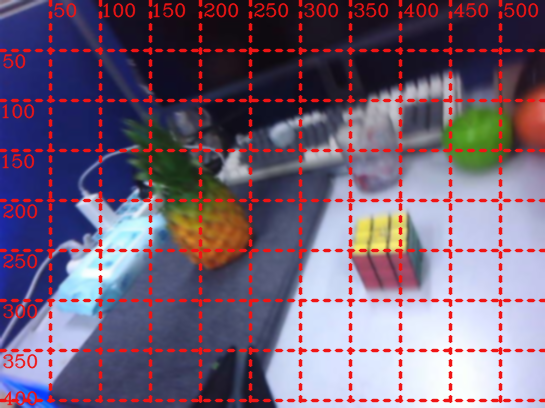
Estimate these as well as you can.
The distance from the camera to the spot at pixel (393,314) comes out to 0.387 m.
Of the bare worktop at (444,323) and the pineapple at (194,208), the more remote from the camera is the pineapple.
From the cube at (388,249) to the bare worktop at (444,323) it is 0.082 m.
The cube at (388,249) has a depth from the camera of 0.382 m.
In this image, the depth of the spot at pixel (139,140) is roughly 0.463 m.
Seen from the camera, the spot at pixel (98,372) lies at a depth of 0.466 m.
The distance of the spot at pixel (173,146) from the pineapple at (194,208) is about 0.082 m.
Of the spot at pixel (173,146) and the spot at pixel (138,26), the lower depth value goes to the spot at pixel (173,146).
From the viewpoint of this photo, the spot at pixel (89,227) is 0.813 m away.
